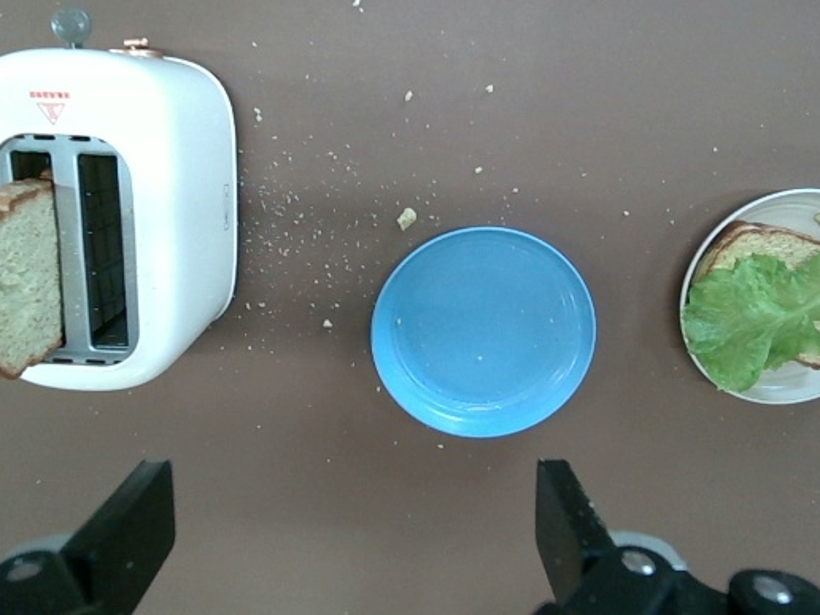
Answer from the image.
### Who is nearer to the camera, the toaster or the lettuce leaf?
toaster

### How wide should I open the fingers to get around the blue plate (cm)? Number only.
19.7

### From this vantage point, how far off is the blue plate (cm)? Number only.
55.8

